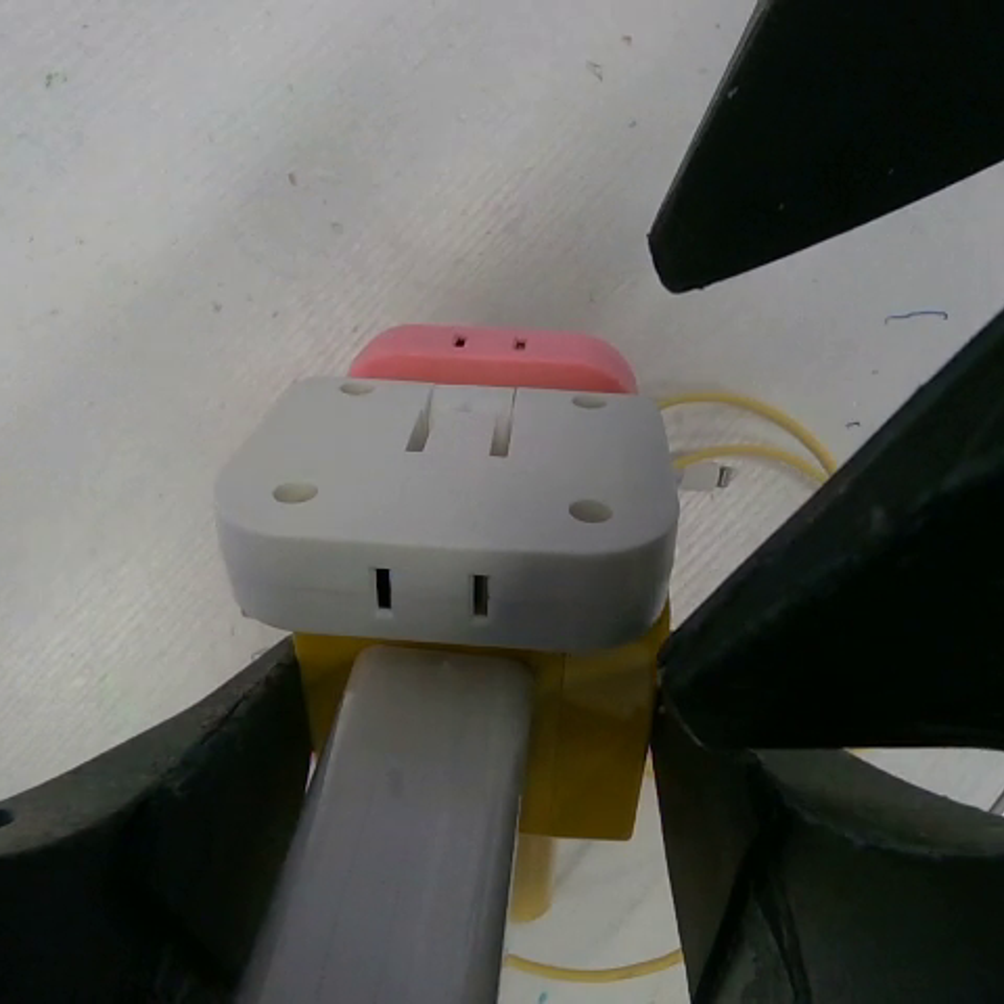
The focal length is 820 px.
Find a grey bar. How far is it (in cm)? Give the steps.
Pixel: (390, 898)
Opposite edges: (300, 822), (510, 848)
Apparent span = sqrt((510 - 300)**2 + (848 - 822)**2) = 212 px
Actual span ~ 2.5 cm
Distance = focal length * actual span / apparent span = 820 * 2.5 / 212 = 9.7 cm
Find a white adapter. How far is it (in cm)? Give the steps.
Pixel: (390, 511)
Opposite edges: (215, 500), (675, 527)
Apparent span = sqrt((675 - 215)**2 + (527 - 500)**2) = 461 px
Actual span ~ 6.0 cm
Distance = focal length * actual span / apparent span = 820 * 6.0 / 461 = 10.7 cm
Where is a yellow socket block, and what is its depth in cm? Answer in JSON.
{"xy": [595, 695], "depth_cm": 12.8}
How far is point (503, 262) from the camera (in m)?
0.250
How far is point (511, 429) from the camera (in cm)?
12.7
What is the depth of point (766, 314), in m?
0.266
